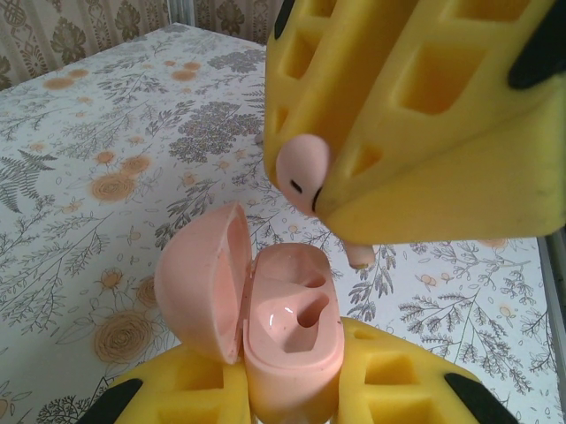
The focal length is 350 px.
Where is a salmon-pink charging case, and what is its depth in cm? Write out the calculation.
Pixel: (276, 305)
Endpoints: (182, 229), (337, 380)
Size in the image = sqrt((337 - 182)^2 + (380 - 229)^2) = 216 px
Real size: about 4.4 cm
Distance = focal length * real size / size in the image = 350 * 4.4 / 216 = 7.1 cm
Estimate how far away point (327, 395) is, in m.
0.065
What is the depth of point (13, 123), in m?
0.426
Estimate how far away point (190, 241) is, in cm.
7.2
